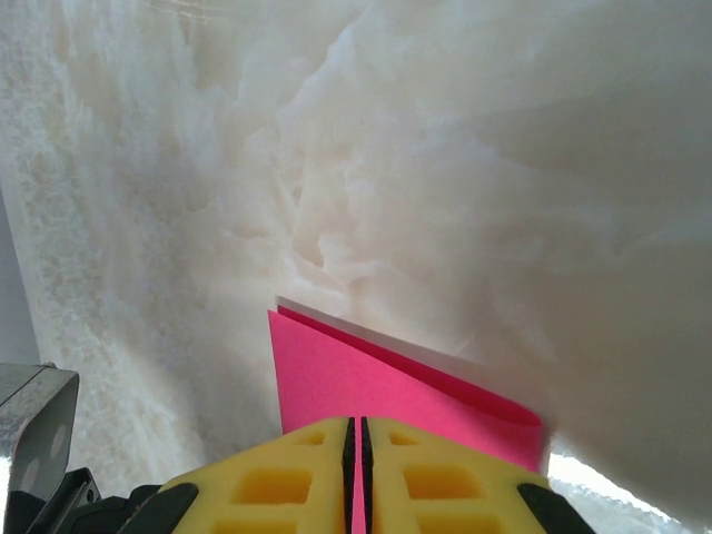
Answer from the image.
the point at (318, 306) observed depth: 13.8 centimeters.
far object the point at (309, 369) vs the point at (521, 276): The point at (309, 369).
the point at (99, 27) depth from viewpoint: 21.7 centimeters.
